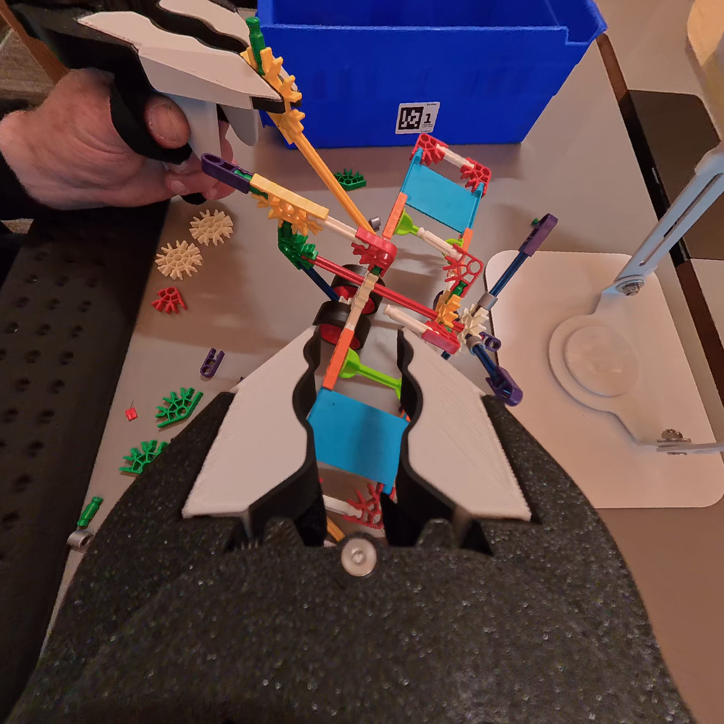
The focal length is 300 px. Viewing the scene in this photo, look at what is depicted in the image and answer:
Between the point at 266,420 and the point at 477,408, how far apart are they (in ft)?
0.197

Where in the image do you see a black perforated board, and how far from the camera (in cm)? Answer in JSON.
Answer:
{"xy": [58, 352], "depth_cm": 22.4}

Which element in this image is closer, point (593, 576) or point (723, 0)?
point (593, 576)

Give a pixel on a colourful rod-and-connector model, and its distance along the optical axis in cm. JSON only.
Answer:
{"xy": [372, 274], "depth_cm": 15.8}

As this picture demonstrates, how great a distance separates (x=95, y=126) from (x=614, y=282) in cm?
39.5

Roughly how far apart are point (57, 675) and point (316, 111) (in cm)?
37.4

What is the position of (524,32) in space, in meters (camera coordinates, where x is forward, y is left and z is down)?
(0.241, -0.129, -0.262)

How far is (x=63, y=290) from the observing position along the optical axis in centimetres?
23.9

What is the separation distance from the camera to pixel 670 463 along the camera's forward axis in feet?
0.780

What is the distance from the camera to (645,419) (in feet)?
0.802

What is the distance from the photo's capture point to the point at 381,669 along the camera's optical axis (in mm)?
40

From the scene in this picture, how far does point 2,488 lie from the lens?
0.194 m

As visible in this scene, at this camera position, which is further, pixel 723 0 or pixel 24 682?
pixel 24 682

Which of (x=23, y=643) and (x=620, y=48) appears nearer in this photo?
(x=23, y=643)

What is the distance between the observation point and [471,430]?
0.081 meters

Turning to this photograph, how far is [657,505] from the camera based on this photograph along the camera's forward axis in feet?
0.746

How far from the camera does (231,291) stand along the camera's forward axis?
26.9 centimetres

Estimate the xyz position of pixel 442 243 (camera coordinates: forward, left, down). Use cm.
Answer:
(19.7, -5.2, -7.7)

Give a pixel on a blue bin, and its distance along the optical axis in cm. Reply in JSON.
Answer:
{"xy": [431, 58], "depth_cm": 25.4}
